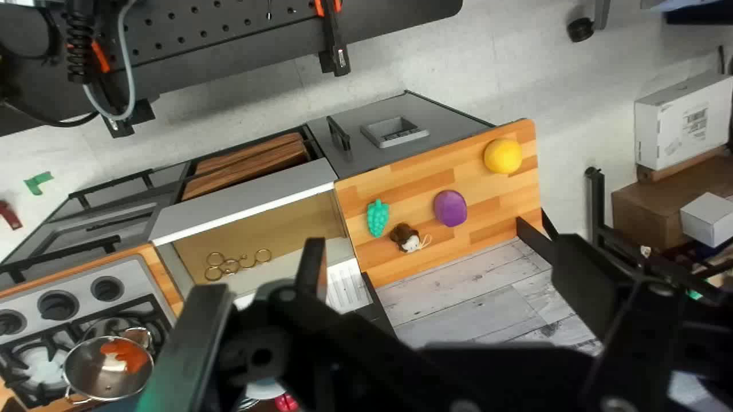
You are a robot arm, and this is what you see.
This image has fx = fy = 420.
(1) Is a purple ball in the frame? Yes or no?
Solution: Yes.
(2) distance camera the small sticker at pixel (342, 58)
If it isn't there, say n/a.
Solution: 546 mm.
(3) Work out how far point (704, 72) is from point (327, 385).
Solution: 1983 mm.
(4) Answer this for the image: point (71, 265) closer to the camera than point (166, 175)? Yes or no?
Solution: Yes.
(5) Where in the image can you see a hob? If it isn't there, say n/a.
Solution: (85, 303)
